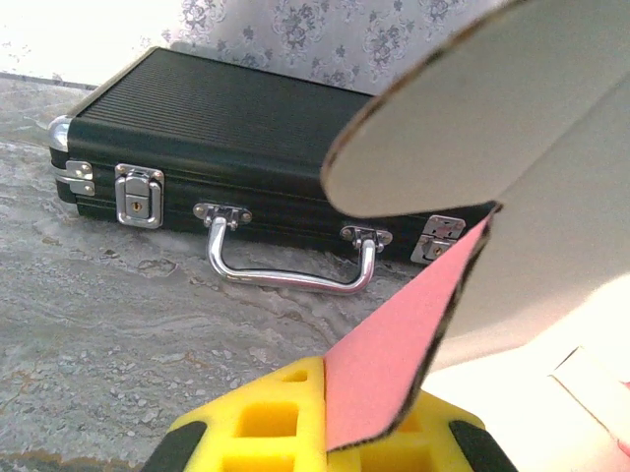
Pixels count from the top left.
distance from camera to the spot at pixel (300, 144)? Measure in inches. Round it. 10 inches.
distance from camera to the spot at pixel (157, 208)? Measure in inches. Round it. 9 inches.
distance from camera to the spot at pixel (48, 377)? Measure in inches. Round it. 7 inches.
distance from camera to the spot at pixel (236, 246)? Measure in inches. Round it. 10 inches.
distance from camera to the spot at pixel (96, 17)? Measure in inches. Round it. 16 inches.
